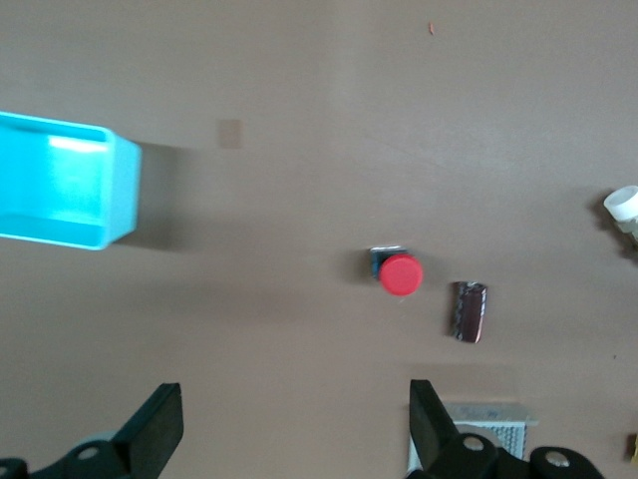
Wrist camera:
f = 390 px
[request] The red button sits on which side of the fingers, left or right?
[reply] Right.
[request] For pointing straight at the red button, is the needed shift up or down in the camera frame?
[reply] Up.
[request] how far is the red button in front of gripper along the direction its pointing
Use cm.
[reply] 18.4 cm.
